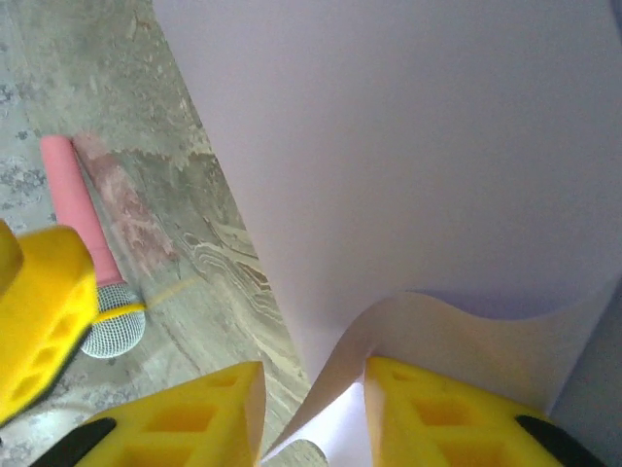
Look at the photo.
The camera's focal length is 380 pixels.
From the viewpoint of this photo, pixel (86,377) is 0.550 metres away.
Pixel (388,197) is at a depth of 0.075 metres.
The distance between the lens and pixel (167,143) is 0.152 metres.
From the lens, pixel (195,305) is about 0.194 metres away.
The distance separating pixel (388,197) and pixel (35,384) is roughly 0.128 metres.
